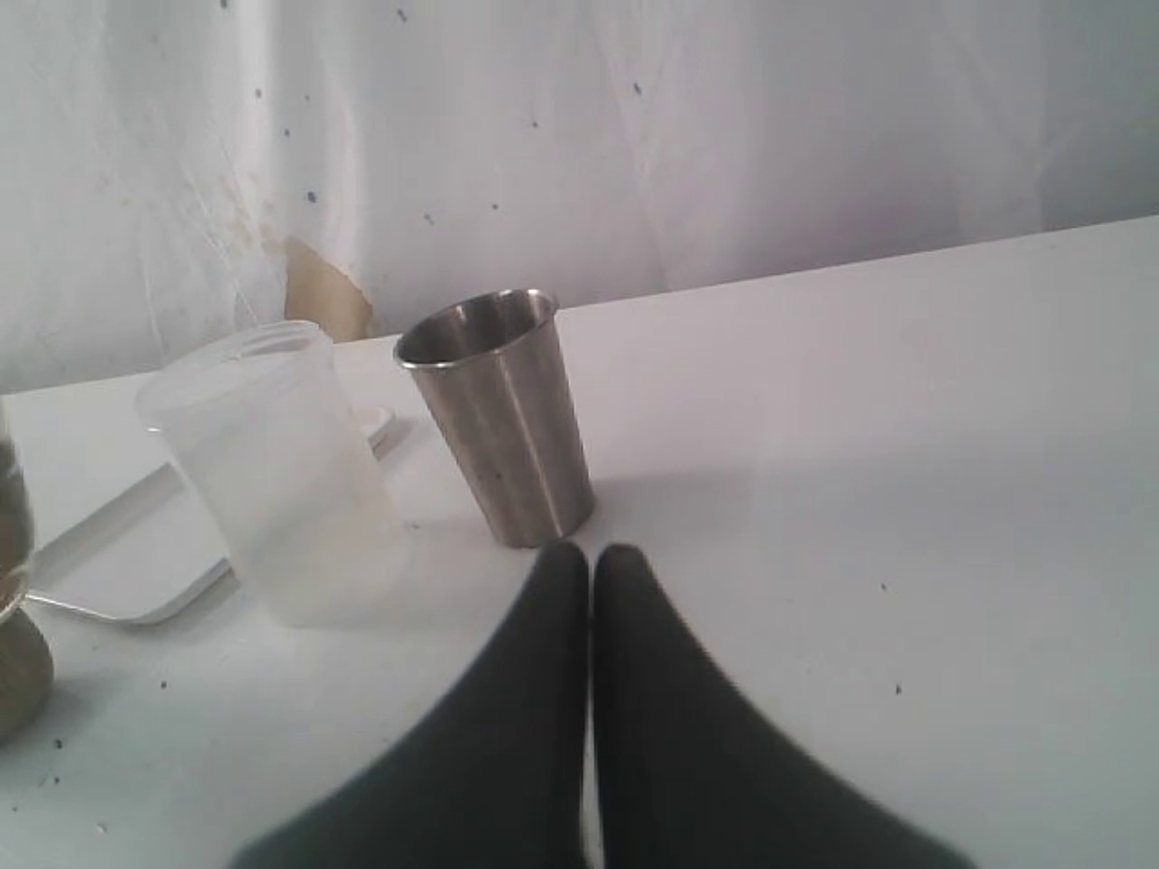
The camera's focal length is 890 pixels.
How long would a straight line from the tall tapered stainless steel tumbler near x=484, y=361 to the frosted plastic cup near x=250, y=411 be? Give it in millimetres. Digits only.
108

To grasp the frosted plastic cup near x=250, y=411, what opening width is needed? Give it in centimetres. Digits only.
9.2

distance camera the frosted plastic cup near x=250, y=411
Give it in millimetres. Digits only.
408

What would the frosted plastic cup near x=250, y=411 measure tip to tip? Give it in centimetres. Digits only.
15.5

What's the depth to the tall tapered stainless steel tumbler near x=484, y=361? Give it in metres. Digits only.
0.414

